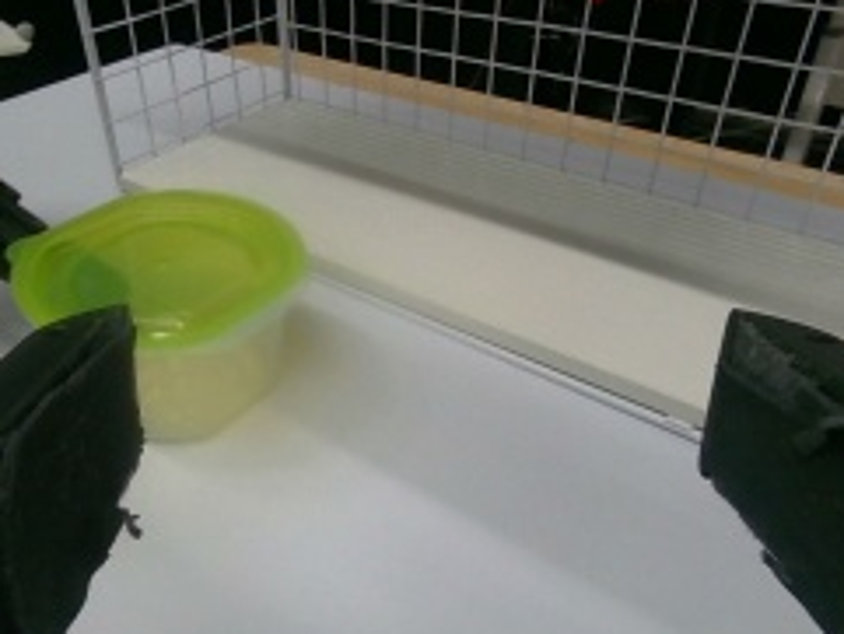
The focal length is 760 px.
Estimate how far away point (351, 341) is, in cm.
34.1
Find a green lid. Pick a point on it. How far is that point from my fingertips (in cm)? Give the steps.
Where the fingertips would meet: at (404, 376), depth ≈ 11.2 cm
Green lid: at (183, 253), depth ≈ 32.1 cm
Ahead = object depth - fingertip depth = 32.1 - 11.2 = 20.9 cm
Right of the fingertips ≈ -7.6 cm
Down from the fingertips ≈ -3.6 cm
Straight-line distance = √(ahead² + right² + down²) = √(20.9² + (-7.6)² + (-3.6)²) = 22.5 cm
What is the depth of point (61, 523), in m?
0.076
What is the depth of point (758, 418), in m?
0.087
